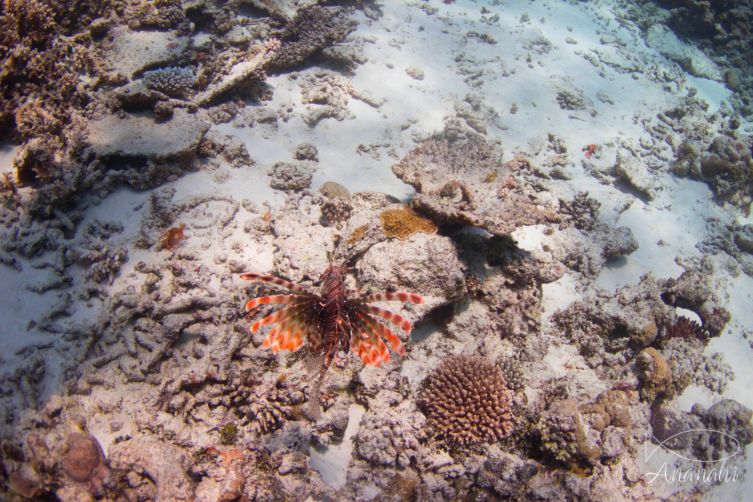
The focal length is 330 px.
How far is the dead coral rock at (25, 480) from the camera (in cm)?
245.3
